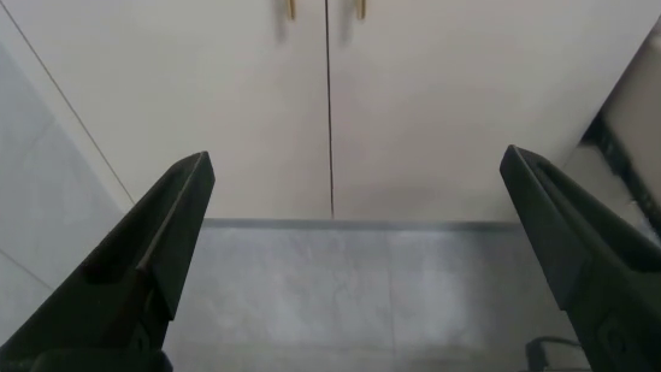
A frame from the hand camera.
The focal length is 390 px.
Which is nearer in depth, point 246,87 or point 249,355?
point 246,87
What's the depth to point 54,65? Give it in mm.
506 mm
Does point 591,184 appear deeper in the image than point 450,60?
yes
